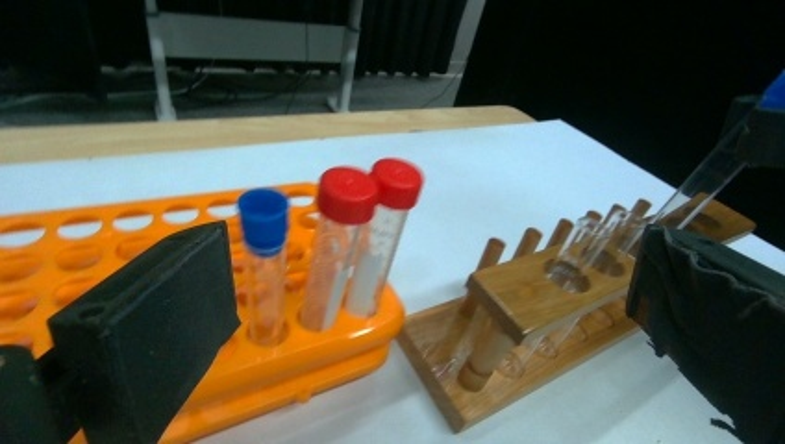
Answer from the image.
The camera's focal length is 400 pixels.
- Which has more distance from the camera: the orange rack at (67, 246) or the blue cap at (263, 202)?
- Between the blue cap at (263, 202) and the orange rack at (67, 246), the greater distance from the camera belongs to the orange rack.
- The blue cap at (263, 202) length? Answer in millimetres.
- Based on the photo, the length of the blue cap at (263, 202) is estimated at 22 millimetres.
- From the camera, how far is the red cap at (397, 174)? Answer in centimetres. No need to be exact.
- The red cap at (397, 174) has a depth from the camera of 15 centimetres.
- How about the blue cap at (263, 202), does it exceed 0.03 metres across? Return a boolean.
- False
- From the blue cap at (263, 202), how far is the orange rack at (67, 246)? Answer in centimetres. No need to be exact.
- The distance of the blue cap at (263, 202) from the orange rack at (67, 246) is about 12 centimetres.
